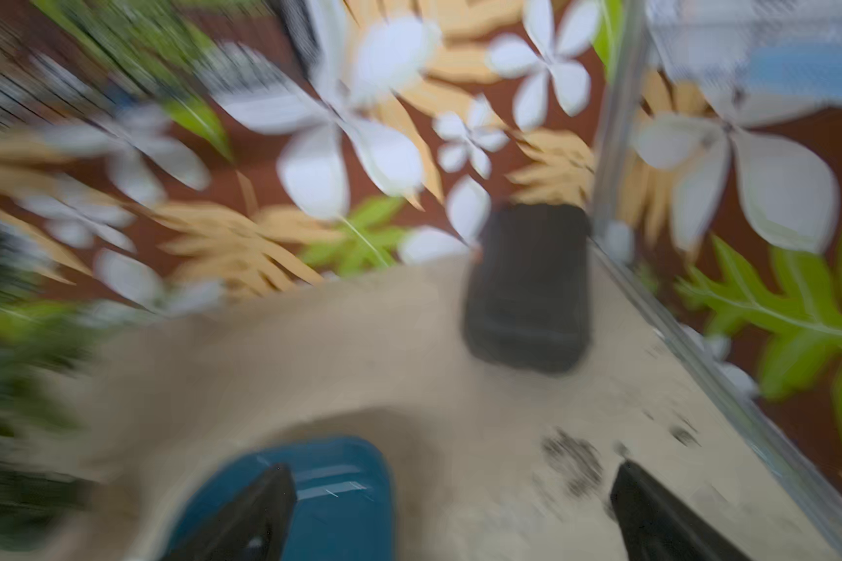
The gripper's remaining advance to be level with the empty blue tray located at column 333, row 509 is 4.7 inches.
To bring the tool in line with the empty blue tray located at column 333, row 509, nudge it left.
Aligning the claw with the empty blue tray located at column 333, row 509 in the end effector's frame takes 4.2 inches to the left and 8.0 inches down.
